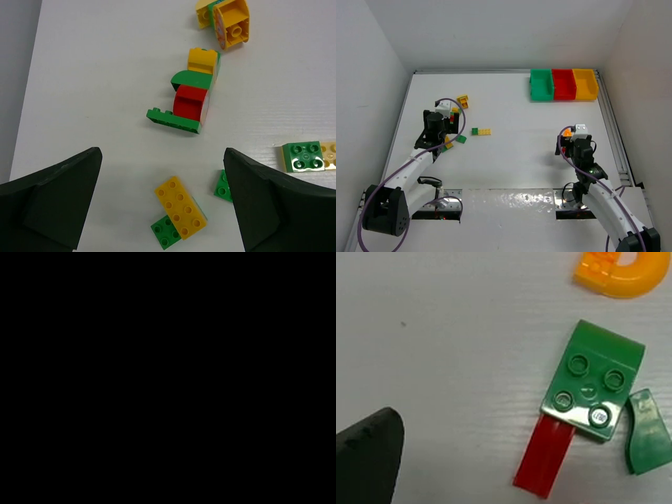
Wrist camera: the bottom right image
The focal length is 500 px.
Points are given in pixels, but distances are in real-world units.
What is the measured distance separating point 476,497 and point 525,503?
0.021 meters

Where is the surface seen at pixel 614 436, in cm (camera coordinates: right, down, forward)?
(4.8, 2.5, 21.3)

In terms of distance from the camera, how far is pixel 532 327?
8.80 inches

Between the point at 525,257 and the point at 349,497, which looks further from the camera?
the point at 525,257

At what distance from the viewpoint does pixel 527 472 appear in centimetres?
20.7

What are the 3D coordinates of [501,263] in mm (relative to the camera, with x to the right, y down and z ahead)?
(-1, -53, 229)

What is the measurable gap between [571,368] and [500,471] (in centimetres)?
5.5

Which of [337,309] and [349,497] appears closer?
[349,497]

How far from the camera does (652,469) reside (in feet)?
0.685

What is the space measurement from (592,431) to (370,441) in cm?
9.5

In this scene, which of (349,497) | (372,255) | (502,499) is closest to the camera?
(349,497)

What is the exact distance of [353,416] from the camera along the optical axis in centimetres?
22.5

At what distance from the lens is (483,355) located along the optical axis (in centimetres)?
22.4

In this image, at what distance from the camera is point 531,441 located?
0.205 metres

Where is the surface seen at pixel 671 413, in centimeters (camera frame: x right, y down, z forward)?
(7.3, 1.6, 21.2)

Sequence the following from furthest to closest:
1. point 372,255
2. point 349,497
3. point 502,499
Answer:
point 372,255
point 502,499
point 349,497

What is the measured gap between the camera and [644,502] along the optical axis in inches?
8.18

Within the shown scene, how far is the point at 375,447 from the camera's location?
0.132 meters

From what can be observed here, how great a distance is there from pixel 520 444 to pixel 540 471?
1.6cm

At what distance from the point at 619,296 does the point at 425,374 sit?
3.67 inches

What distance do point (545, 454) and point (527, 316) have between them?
0.063 meters

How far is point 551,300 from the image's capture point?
0.225 m
